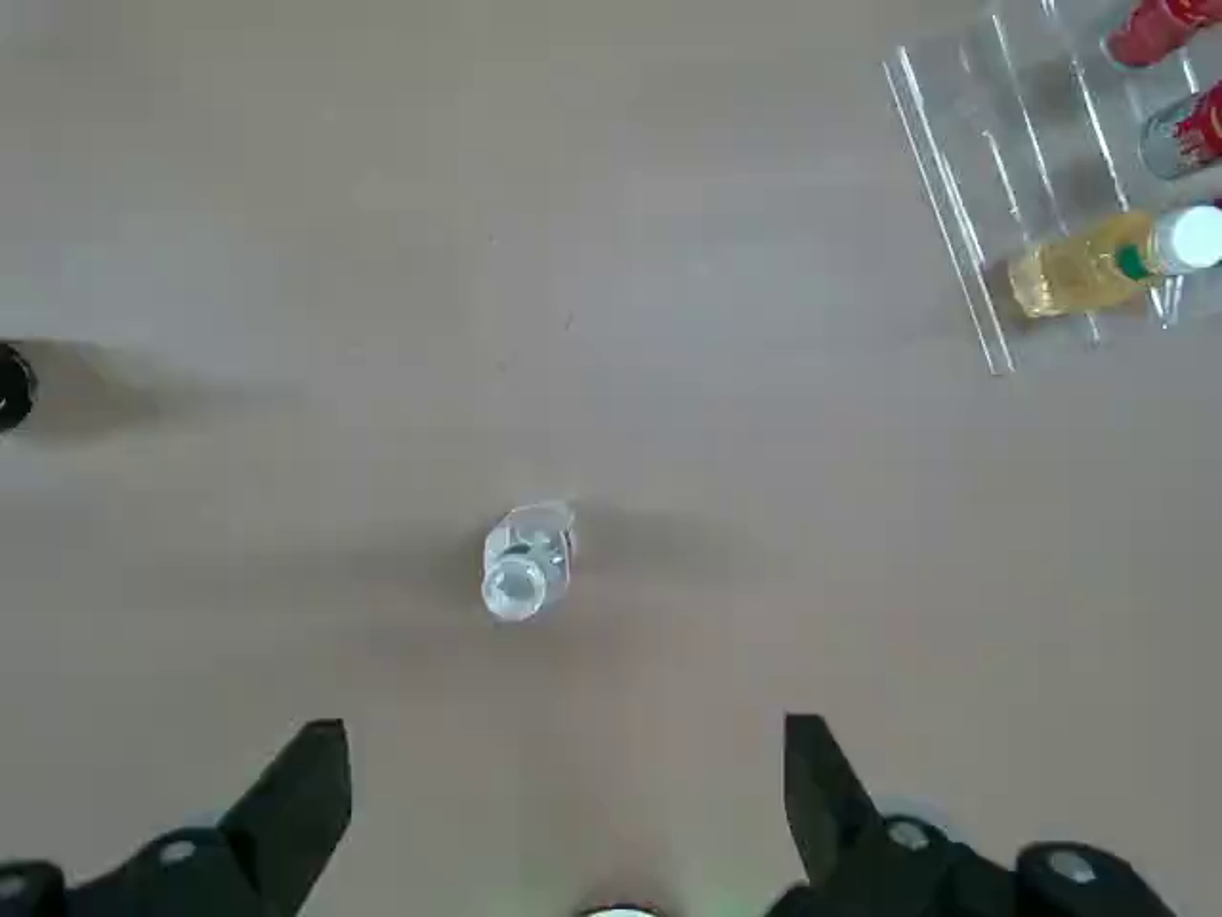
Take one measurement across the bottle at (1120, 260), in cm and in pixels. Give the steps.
Physical span ≈ 5.6 cm
Opposite edges: (1105, 221), (1134, 294)
Span in pixels = √((1134 - 1105)² + (294 - 221)²) = 79 px
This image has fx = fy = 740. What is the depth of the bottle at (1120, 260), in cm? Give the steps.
Depth = focal length · physical span / span in pixels = 740 · 5.6 / 79 = 52.5 cm
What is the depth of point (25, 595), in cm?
69.2
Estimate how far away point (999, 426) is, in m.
0.652
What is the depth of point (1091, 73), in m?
0.618
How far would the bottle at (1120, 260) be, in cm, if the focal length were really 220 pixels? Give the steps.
Depth = focal length · physical span / span in pixels = 220 · 5.6 / 79 = 15.6 cm
